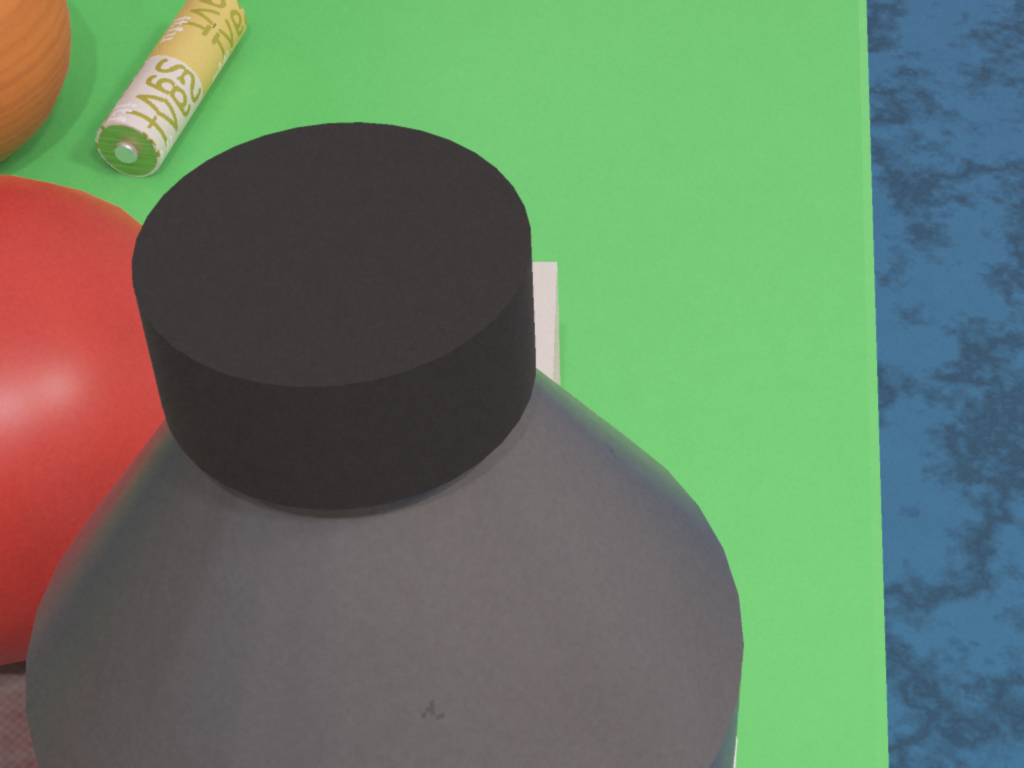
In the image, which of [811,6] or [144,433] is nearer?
[144,433]

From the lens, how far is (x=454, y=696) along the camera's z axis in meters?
0.150

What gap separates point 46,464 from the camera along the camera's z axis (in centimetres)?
26.4

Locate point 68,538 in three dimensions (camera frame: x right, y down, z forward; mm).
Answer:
(-62, 22, 269)

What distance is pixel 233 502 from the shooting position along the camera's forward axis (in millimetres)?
148

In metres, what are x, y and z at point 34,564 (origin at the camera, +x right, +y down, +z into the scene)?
(-0.067, 0.025, 0.268)

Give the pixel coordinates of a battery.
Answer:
(170, 86)

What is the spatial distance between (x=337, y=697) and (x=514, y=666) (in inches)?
0.56

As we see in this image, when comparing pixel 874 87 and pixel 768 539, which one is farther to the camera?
pixel 874 87

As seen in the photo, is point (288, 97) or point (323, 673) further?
point (288, 97)

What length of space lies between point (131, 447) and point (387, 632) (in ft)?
0.432

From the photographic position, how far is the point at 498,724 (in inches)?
5.96

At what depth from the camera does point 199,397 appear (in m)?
0.138

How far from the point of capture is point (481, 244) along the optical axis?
143 mm

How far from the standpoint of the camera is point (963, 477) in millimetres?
1368

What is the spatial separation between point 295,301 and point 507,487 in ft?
0.079

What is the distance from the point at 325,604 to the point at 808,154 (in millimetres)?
267

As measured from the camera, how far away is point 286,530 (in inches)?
5.77
